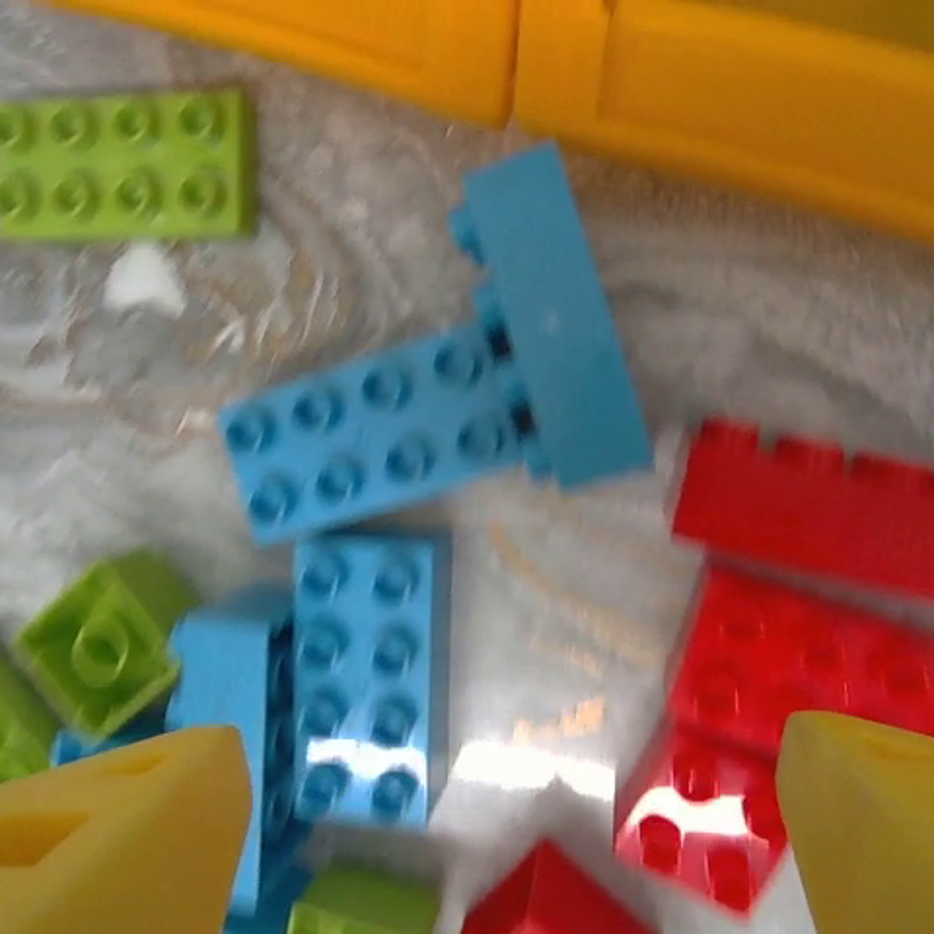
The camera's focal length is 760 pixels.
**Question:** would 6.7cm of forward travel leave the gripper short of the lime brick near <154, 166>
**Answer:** yes

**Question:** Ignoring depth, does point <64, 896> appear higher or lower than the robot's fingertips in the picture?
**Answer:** lower

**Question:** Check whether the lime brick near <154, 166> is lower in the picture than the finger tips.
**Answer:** no

